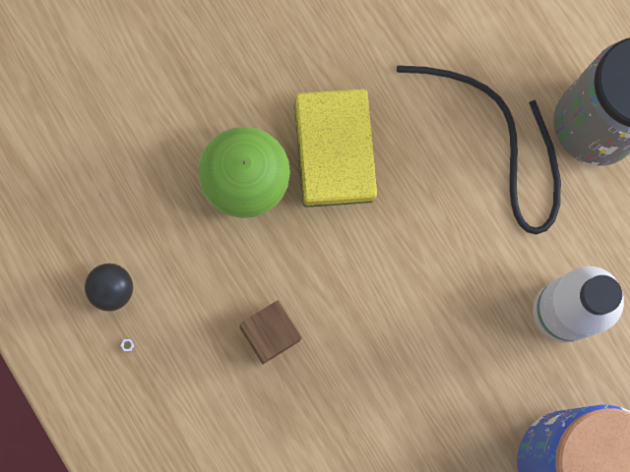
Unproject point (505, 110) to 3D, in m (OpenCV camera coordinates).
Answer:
(0.167, -0.110, 1.138)

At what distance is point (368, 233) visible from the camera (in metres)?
1.118

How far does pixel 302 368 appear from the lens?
3.594 feet

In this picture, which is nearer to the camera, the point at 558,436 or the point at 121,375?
the point at 558,436

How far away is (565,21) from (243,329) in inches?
15.84

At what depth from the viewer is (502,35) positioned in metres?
1.156

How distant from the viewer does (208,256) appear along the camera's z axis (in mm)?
1106

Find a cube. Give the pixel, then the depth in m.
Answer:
[270,331], 1.062 m

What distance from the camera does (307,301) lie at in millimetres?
1105

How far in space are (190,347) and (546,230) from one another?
32.2 cm

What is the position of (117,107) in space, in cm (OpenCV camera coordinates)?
(-17.0, -11.1, 112.3)

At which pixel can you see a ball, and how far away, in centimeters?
(108, 287), 105.7 centimeters

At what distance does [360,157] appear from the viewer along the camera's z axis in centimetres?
110.1

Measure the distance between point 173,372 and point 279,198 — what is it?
171 mm

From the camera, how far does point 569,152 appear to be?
1.133 meters

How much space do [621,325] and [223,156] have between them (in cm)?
37.2

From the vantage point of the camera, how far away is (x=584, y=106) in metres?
1.047

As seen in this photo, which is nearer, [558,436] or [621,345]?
[558,436]

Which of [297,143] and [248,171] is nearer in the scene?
[248,171]
